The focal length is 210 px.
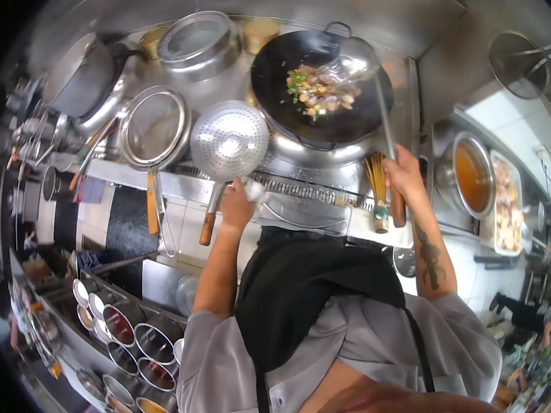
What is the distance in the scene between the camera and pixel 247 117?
0.647 meters

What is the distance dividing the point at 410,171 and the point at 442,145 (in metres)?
0.473

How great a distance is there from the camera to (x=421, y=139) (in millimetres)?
671

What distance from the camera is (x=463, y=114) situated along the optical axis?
1.491 feet

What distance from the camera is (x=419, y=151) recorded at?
67.1cm

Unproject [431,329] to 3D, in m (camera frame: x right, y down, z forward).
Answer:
(0.185, 0.150, 0.171)

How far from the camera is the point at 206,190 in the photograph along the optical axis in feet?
2.212

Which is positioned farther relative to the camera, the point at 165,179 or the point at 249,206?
the point at 165,179

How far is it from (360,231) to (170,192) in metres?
0.651

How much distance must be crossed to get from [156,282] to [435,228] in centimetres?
146.7

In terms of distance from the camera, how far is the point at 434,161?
1.941ft

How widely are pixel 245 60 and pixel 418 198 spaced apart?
2.741 ft

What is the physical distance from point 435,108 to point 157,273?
1.729 metres

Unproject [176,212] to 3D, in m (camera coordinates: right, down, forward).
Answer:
(-0.737, 0.039, 1.444)

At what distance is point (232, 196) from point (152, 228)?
257 millimetres

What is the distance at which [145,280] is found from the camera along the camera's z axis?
3.911ft

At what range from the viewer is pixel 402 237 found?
2.050 ft

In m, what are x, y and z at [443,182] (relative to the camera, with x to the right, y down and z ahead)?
(0.552, -0.085, 0.537)

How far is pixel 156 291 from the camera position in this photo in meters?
1.157
